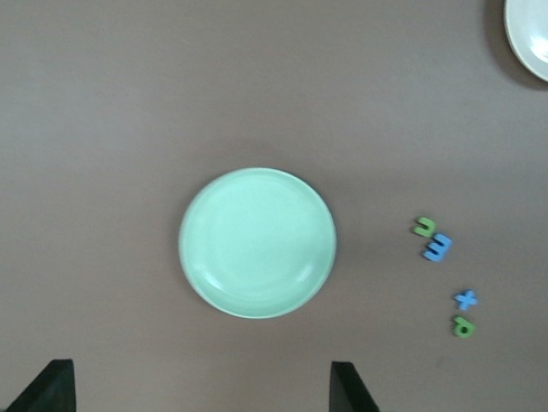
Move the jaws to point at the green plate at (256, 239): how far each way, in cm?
4.6 centimetres right and 0.3 centimetres up, then it's aligned.

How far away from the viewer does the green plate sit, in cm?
The green plate sits about 58.2 centimetres away.

